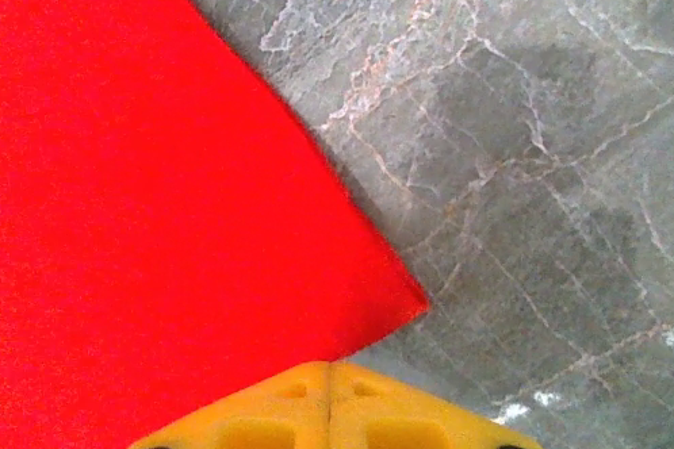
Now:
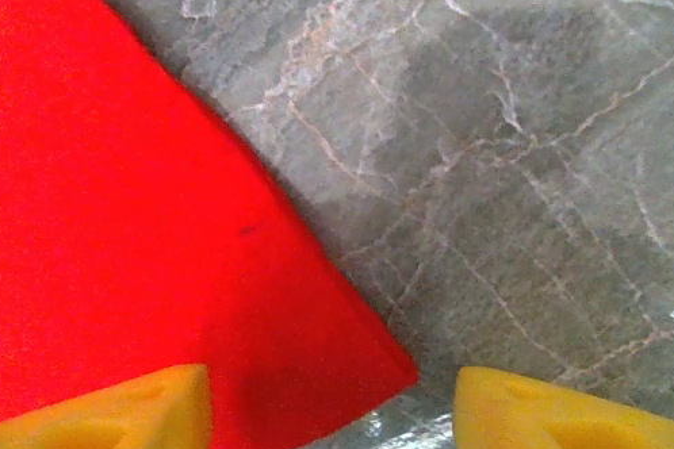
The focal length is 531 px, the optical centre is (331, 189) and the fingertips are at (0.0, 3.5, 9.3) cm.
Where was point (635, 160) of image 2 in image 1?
[642, 179]
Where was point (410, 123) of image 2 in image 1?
[453, 144]
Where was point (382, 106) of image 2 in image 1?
[429, 129]
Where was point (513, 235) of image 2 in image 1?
[538, 240]
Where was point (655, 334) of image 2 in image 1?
[658, 327]
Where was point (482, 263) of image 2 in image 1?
[511, 263]
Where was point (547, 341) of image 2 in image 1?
[566, 331]
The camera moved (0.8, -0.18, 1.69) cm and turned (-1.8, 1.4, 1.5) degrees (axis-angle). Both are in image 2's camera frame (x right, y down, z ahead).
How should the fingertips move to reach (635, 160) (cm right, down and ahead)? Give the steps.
Match in image 1: (642, 179)
Lens distortion: small
Without the rotation = (642, 179) rotated by (1.8, -1.4, -1.5) degrees = (625, 155)
Disparity in x = 625 - 635 = -10 px
Pixels from centre = 625 - 331 = 294 px
Depth = (focal length × move right - pixels from centre × move ahead) / disparity = (531 × 0.8 - 294 × 1.69) / (-10) = (424.8 - 496.86) / (-10) = -72.06 / (-10) = 7.2 cm
Right of the camera = (x - centre x) × depth / focal length = (635 - 331) × 7.2 / 531 = 4.1 cm
Down from the camera = (y - centre y) × depth / focal length = (160 - 189) × 7.2 / 531 = -0.4 cm
From the fingertips = (right, down, depth) - fingertips = (4.1, -0.4, 7.2) - (0.0, 3.5, 9.3) = (4.1, -3.9, -2.1) cm
Would the fingertips close on that exact spot? no
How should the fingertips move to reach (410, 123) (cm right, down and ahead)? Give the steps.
Match in image 1: (453, 144)
Lens distortion: small
Without the rotation = (453, 144) rotated by (1.8, -1.4, -1.5) degrees = (438, 124)
Disparity in x = 438 - 410 = 28 px
Pixels from centre = 438 - 331 = 107 px
Depth = (focal length × move right - pixels from centre × move ahead) / disparity = (531 × 0.8 - 107 × 1.69) / 28 = (424.8 - 180.83) / 28 = 243.97 / 28 = 8.7 cm
Right of the camera = (x - centre x) × depth / focal length = (410 - 331) × 8.7 / 531 = 1.3 cm
Down from the camera = (y - centre y) × depth / focal length = (123 - 189) × 8.7 / 531 = -1.1 cm
From the fingertips = (right, down, depth) - fingertips = (1.3, -1.1, 8.7) - (0.0, 3.5, 9.3) = (1.3, -4.6, -0.6) cm
Would the fingertips close on that exact spot? no
